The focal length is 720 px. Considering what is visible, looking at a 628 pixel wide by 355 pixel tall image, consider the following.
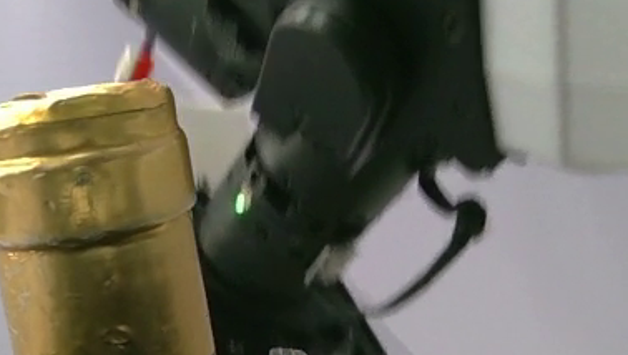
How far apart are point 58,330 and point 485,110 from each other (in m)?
0.11

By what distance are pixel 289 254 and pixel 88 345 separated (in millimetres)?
180

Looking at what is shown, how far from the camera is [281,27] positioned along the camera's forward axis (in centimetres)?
17.7

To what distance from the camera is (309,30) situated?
169 millimetres

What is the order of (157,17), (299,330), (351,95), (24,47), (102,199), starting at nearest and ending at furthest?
(102,199) < (351,95) < (157,17) < (299,330) < (24,47)

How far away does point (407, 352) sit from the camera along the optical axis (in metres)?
0.92

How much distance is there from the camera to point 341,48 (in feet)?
0.54

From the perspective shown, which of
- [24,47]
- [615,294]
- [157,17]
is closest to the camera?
[157,17]

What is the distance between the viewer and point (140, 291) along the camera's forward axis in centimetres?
8.4

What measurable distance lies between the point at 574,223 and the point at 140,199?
59.3 centimetres

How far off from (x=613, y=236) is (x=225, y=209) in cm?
43.3

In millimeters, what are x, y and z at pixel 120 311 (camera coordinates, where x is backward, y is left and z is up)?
(-83, 23, -16)

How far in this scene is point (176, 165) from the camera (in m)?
0.09

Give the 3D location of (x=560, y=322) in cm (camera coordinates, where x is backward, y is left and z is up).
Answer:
(-70.6, -23.1, -14.0)

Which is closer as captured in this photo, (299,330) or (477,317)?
(299,330)

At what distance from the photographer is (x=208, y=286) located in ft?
0.90

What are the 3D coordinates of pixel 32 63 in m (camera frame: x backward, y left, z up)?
(-0.736, 0.294, 0.119)

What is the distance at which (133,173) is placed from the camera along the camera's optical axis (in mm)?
82

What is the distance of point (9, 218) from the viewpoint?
3.12 inches

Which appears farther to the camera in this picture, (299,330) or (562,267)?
(562,267)

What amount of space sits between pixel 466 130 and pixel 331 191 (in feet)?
0.25

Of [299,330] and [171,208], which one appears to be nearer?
[171,208]

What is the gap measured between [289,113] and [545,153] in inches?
2.55
